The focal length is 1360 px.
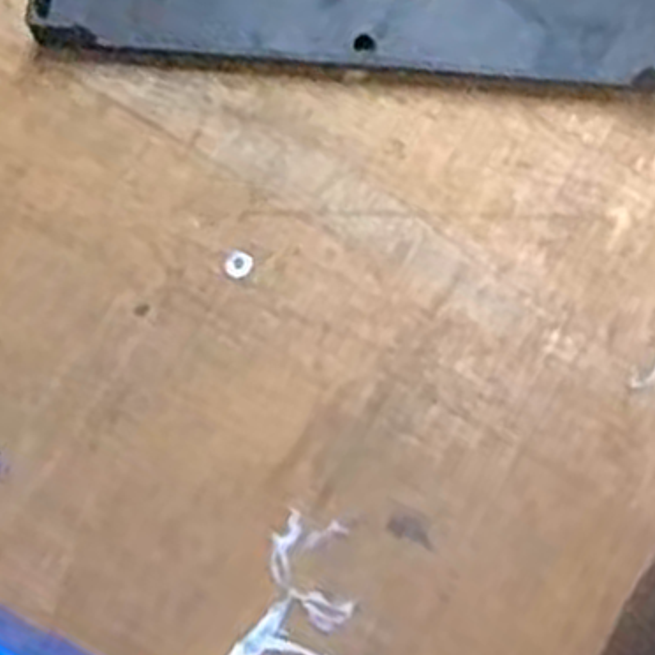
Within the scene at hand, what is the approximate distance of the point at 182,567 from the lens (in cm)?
58.2

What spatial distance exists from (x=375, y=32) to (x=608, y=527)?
235mm

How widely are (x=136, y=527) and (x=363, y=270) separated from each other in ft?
0.477

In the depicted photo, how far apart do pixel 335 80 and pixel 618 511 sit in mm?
224

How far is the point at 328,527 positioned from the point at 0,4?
0.931ft

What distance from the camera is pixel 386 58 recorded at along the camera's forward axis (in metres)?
0.599

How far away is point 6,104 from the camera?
2.021 feet

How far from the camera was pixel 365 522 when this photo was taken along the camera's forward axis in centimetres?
57.7

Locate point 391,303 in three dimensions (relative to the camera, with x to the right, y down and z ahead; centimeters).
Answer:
(2.8, -1.1, 59.5)

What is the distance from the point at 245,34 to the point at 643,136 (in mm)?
184

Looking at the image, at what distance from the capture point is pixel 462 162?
1.969 ft

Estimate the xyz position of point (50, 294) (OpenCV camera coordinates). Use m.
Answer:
(-0.122, -0.015, 0.602)

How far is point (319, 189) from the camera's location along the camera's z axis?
0.606 meters

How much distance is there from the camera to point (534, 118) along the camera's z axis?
0.602 meters

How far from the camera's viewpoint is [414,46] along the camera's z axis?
0.599 m

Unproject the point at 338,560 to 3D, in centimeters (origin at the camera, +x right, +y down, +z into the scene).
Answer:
(0.5, 9.5, 57.4)

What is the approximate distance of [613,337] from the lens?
23.05 inches

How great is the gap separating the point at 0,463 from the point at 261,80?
202 mm
